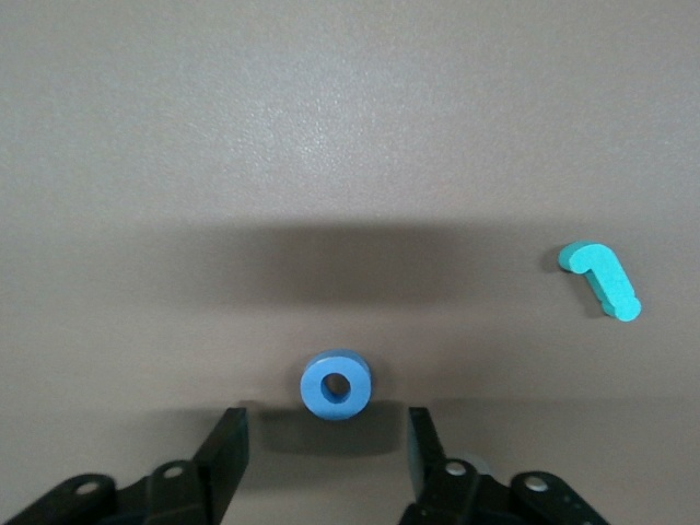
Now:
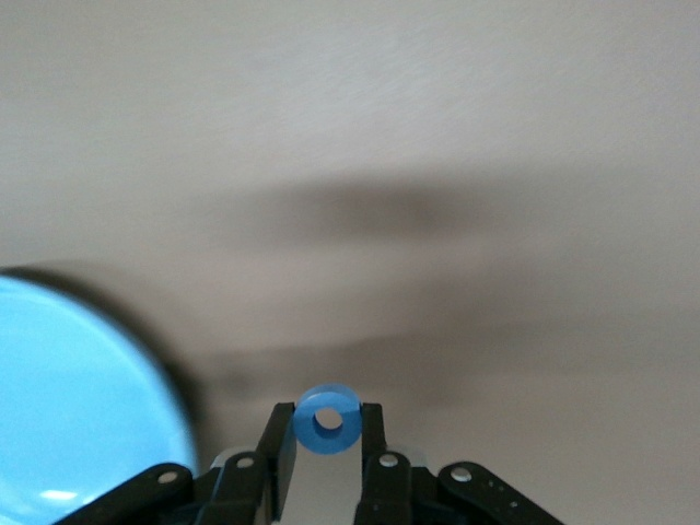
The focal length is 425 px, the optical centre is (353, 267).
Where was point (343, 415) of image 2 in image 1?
moved
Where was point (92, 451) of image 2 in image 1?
out of view
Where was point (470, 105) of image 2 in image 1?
[176, 40]
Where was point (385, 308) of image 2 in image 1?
[66, 311]
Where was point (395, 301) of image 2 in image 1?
[79, 301]
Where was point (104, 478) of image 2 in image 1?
out of view
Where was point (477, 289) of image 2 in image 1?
[190, 294]
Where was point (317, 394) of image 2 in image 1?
moved
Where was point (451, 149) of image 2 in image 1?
[151, 97]
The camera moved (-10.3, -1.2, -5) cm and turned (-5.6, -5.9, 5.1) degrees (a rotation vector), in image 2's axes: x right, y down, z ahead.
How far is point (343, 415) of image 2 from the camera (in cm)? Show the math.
In image 1: it moved, so can't triangulate
Estimated depth ≈ 14.7 cm
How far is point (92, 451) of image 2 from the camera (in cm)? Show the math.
In image 1: out of view, so can't triangulate
Estimated depth ≈ 24.4 cm
